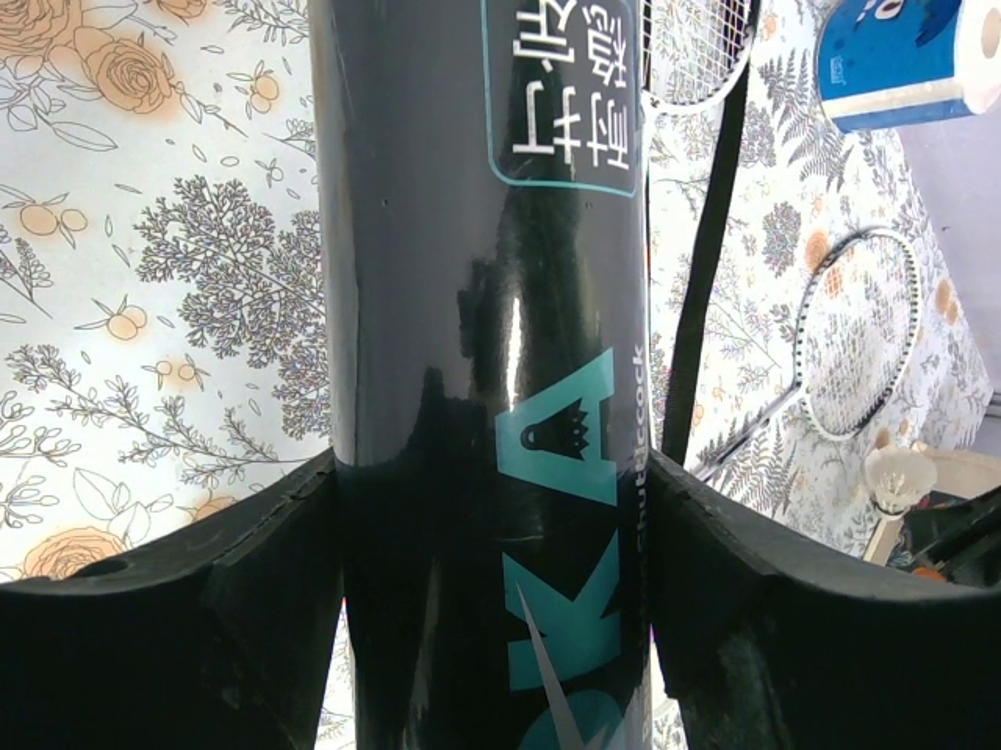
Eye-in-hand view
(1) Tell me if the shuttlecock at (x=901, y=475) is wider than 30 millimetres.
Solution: yes
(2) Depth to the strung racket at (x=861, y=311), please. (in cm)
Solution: 60.1
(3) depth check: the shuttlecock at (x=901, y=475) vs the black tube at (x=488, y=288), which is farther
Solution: shuttlecock
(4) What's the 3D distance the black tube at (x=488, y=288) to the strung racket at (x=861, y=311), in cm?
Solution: 62.1
